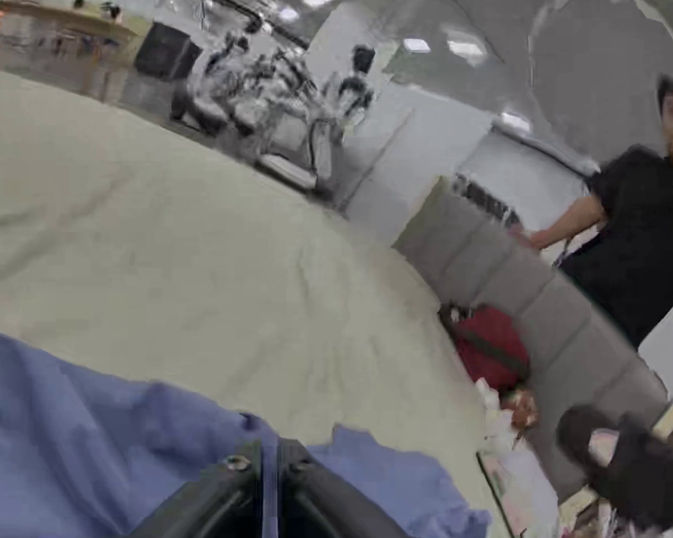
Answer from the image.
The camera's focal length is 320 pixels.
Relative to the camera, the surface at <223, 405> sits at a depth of 23 cm.
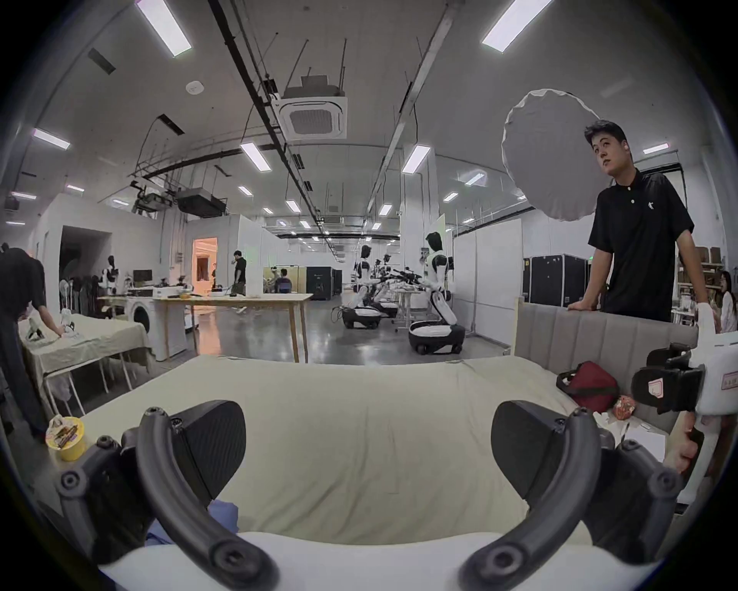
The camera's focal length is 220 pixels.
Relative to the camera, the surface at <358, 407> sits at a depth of 73 cm.
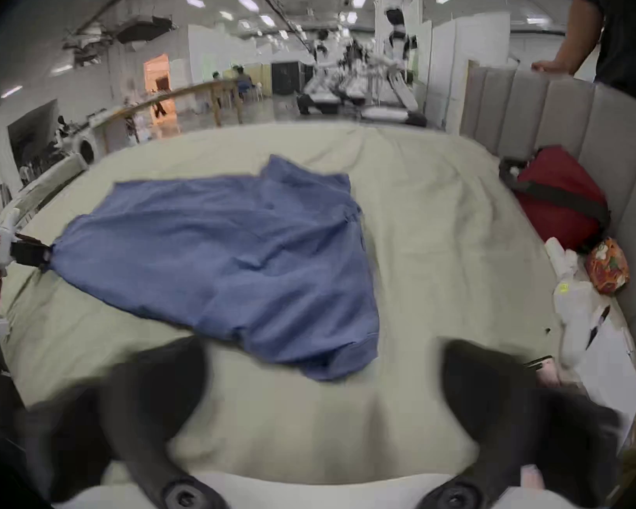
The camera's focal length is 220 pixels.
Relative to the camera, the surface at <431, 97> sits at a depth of 257 cm.
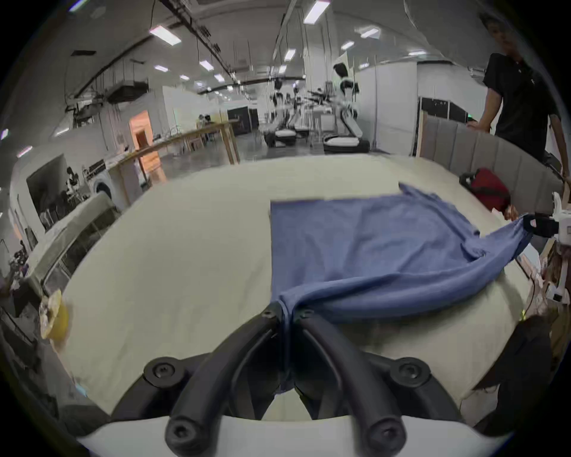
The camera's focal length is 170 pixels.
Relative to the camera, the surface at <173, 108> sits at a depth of 451 cm.
